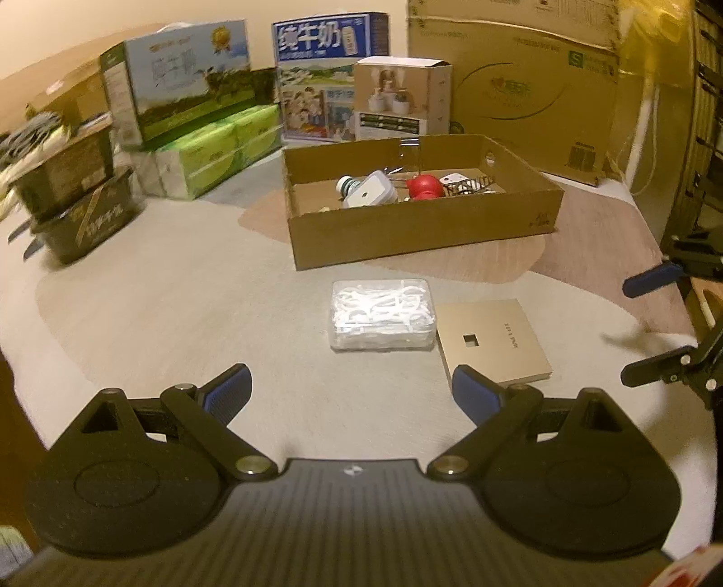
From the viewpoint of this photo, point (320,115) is 24.5 inches away.
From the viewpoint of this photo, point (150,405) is 3.2 inches away.
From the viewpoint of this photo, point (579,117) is 17.2 inches away.
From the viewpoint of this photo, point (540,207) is 13.8 inches away.
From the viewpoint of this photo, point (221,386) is 4.2 inches away.
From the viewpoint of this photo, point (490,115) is 20.5 inches away.
